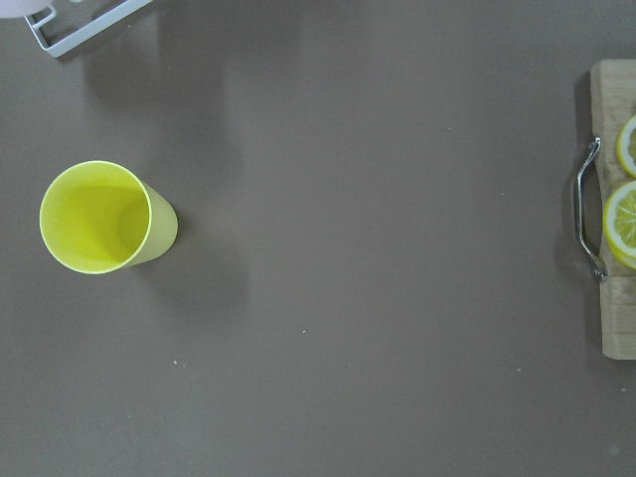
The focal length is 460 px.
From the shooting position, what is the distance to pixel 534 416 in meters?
0.366

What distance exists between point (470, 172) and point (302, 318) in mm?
182

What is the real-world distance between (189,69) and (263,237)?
0.158 meters

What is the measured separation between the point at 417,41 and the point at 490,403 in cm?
30.3

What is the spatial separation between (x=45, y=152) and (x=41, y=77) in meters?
0.067

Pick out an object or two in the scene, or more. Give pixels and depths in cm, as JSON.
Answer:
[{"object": "yellow cup", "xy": [95, 217], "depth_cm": 35.6}, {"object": "board", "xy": [618, 318], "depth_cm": 35.2}]

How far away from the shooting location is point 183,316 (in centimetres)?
38.0

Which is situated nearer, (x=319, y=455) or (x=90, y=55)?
(x=319, y=455)

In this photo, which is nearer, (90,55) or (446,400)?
(446,400)

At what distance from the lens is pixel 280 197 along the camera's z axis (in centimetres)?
38.4

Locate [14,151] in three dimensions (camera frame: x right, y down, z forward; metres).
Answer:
(-0.261, -0.077, 0.394)

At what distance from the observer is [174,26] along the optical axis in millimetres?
397

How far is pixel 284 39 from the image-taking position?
39.2 cm

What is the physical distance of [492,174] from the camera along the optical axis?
0.379 meters

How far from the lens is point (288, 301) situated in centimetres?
37.8

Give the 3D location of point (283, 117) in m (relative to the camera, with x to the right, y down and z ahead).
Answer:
(-0.029, -0.104, 0.388)

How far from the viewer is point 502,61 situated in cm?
38.4
